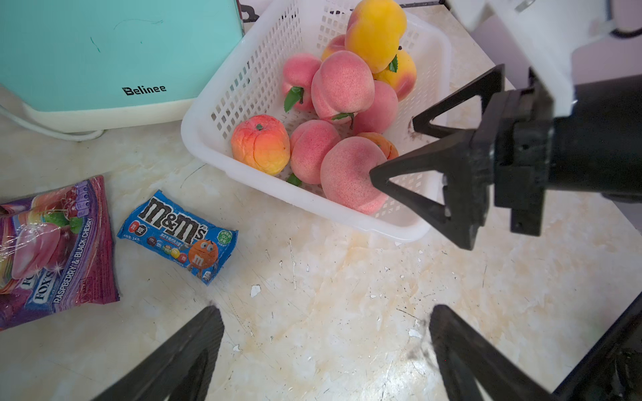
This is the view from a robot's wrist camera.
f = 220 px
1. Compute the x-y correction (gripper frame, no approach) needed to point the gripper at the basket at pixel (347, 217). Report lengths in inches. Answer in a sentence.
The in-plane displacement from the gripper axis to the basket at pixel (347, 217) amounts to 0.9in right and 0.9in down.
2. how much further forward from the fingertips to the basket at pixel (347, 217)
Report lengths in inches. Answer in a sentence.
The basket at pixel (347, 217) lies ahead of the gripper tips, along the gripper axis, by 4.4in.
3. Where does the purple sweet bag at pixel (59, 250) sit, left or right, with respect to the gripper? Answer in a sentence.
The purple sweet bag at pixel (59, 250) is positioned to the gripper's left.
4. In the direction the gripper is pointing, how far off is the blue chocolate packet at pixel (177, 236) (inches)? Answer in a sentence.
The axial distance from the jaws to the blue chocolate packet at pixel (177, 236) is 5.6in.
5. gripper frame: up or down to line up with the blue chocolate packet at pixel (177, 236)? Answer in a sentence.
In the gripper frame, pointing straight at the blue chocolate packet at pixel (177, 236) requires the gripper to move down.
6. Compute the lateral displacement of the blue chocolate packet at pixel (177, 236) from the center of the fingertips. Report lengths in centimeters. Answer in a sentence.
Centering the tool tip on the blue chocolate packet at pixel (177, 236) calls for a sideways translation of 16.4cm left.
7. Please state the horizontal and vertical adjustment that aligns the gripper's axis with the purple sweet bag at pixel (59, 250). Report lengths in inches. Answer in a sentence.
The in-plane displacement from the gripper axis to the purple sweet bag at pixel (59, 250) amounts to 10.2in left and 2.3in down.
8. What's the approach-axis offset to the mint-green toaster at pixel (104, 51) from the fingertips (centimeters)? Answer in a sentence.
The along-axis distance from the fingertips to the mint-green toaster at pixel (104, 51) works out to 19.3cm.
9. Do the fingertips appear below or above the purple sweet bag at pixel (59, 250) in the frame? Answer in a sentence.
The fingertips appear below the purple sweet bag at pixel (59, 250) in the frame.
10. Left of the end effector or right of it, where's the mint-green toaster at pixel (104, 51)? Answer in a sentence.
The lateral correction needed for the mint-green toaster at pixel (104, 51) is to the left.
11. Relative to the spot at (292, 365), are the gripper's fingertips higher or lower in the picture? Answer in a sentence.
The gripper's fingertips are higher in the picture.
